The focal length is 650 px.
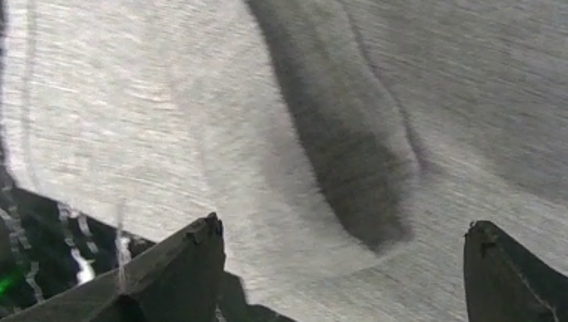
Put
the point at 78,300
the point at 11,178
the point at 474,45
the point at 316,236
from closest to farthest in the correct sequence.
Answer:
1. the point at 78,300
2. the point at 474,45
3. the point at 316,236
4. the point at 11,178

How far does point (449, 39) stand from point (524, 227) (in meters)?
0.05

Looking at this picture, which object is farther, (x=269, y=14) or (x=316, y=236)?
(x=316, y=236)

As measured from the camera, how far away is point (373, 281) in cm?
19.8

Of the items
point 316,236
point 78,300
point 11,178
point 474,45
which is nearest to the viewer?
point 78,300

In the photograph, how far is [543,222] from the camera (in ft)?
0.52

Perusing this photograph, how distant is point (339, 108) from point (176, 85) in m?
0.06

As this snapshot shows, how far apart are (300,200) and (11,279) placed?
232 mm

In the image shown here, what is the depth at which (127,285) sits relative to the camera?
105mm

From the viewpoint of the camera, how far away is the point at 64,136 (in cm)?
25.6

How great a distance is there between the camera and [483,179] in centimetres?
16.3

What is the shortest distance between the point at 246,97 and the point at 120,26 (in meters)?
0.05

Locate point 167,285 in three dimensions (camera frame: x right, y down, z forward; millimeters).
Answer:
(-19, 21, 111)

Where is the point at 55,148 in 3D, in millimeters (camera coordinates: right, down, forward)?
(-85, -5, 258)

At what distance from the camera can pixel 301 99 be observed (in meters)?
0.18

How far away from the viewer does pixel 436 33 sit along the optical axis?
15.1 cm

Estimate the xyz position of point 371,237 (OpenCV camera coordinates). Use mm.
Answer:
(27, 23, 192)

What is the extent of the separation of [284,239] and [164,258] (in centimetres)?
8.9

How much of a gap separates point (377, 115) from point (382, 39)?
0.02 m

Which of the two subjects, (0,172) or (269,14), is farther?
(0,172)

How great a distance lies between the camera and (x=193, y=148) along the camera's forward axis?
0.725ft

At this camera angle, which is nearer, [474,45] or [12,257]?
[474,45]

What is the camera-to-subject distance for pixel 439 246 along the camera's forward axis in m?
0.18
